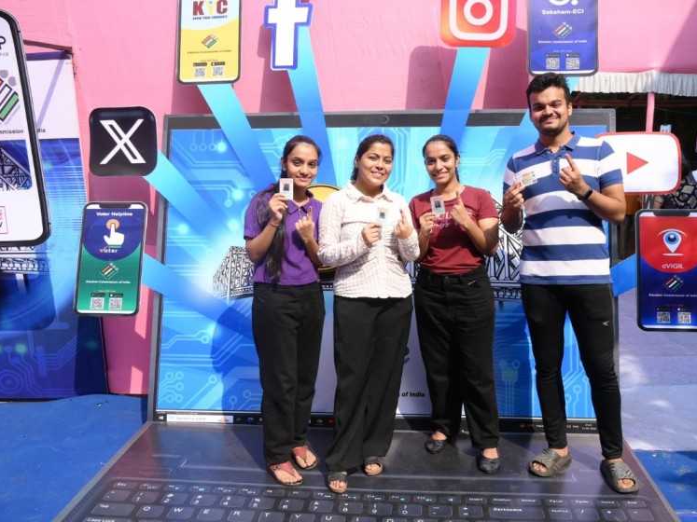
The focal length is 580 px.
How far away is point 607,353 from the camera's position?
8.23 feet

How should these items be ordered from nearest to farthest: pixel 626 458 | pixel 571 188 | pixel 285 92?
1. pixel 571 188
2. pixel 626 458
3. pixel 285 92

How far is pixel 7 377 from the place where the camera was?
3986 mm

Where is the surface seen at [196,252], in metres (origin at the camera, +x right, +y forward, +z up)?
(-0.89, 3.47, 0.05)

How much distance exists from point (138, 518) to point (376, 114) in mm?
2340

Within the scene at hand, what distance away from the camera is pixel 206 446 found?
3149mm

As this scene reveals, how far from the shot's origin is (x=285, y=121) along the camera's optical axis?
3.38 m

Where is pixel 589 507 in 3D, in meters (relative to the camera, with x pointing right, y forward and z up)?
(1.04, 2.44, -1.07)

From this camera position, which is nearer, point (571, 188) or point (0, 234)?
point (571, 188)

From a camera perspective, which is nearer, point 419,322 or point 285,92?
point 419,322

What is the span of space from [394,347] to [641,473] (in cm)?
134

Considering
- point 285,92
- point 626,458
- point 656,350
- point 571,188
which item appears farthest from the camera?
point 656,350

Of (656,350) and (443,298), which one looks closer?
(443,298)

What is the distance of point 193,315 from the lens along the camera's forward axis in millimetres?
3469

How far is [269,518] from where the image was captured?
2454 millimetres

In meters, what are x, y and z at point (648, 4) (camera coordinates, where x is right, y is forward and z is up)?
(1.88, 3.51, 1.61)

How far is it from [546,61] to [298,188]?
163 centimetres

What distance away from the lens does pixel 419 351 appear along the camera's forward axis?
130 inches

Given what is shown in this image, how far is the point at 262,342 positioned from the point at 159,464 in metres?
0.92

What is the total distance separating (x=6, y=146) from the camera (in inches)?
114

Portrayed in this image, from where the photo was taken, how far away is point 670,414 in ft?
11.3

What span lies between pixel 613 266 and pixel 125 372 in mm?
3173

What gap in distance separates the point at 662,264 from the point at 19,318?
3.94 metres
